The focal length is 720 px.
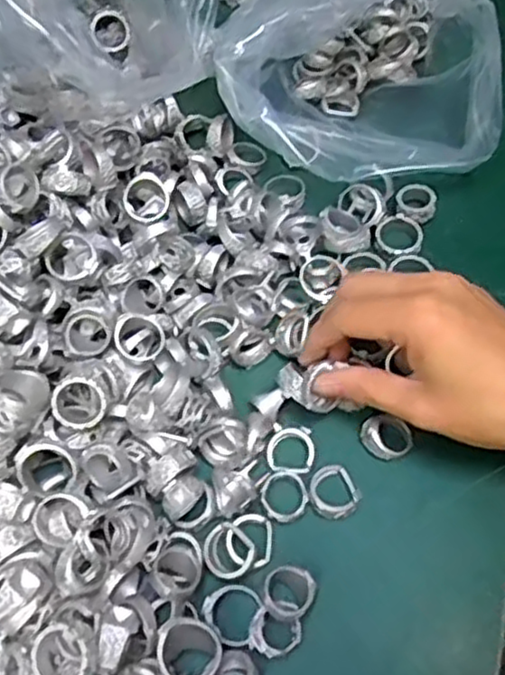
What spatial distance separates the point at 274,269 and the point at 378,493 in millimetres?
127

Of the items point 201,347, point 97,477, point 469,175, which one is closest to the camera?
point 97,477

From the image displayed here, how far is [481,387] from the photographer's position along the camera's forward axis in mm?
298

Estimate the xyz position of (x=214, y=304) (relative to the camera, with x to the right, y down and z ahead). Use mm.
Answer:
(-20, -18, 388)

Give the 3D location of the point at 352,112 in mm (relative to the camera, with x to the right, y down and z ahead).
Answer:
(65, -145, 454)

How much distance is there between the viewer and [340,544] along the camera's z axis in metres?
0.346

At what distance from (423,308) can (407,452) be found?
0.090m

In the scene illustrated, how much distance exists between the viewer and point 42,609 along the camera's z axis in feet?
1.017

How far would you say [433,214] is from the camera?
41.1 centimetres

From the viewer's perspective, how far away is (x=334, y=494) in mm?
353

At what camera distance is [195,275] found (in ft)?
1.303

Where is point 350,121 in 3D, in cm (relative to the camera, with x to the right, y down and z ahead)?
(6.4, -13.9, 45.4)

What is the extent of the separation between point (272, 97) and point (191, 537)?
26.2 cm

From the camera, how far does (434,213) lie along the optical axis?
414mm

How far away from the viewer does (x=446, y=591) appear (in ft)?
1.122

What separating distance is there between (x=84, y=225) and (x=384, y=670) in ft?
0.864

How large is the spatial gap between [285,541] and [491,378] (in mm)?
123

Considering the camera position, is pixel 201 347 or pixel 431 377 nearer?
pixel 431 377

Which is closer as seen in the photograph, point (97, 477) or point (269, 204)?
point (97, 477)

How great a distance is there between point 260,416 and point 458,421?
9.7 cm

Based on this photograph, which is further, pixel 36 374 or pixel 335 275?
pixel 335 275

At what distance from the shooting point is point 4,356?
1.112 ft

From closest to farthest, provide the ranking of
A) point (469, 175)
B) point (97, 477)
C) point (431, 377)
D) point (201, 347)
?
point (431, 377) < point (97, 477) < point (201, 347) < point (469, 175)
